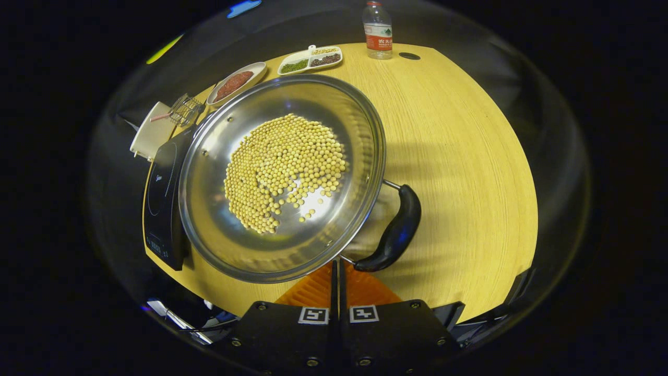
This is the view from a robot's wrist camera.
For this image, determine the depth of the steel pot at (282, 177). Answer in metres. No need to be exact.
The depth is 0.19m.
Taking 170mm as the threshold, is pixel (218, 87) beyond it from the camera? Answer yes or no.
yes
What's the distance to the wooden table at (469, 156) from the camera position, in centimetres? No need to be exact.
About 17cm.
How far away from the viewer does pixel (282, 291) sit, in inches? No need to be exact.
The depth is 7in.
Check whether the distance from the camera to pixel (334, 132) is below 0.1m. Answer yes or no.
no
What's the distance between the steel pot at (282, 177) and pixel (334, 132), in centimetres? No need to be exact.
9cm or so.
